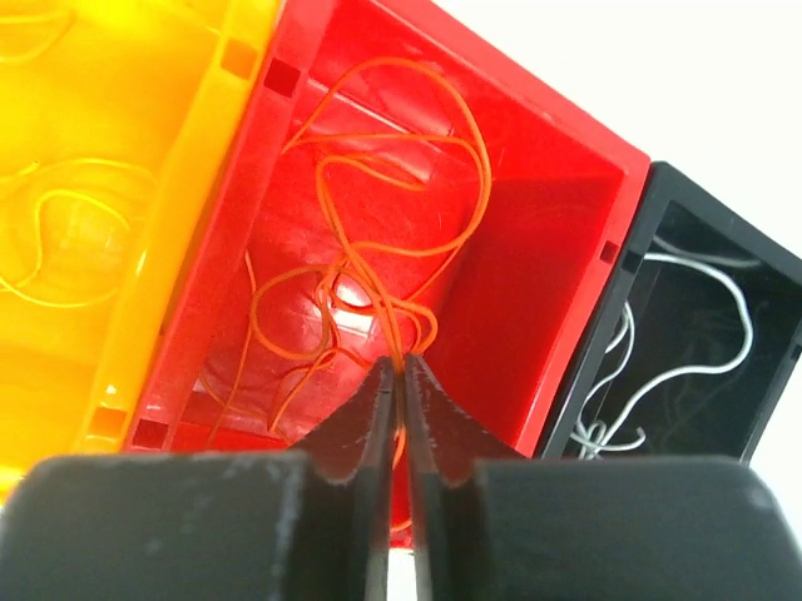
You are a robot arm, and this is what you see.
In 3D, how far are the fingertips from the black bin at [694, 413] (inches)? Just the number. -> 6.5
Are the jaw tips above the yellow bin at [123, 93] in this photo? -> no
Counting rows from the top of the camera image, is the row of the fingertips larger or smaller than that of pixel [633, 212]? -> larger
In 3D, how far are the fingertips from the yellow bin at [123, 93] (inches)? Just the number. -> 5.0
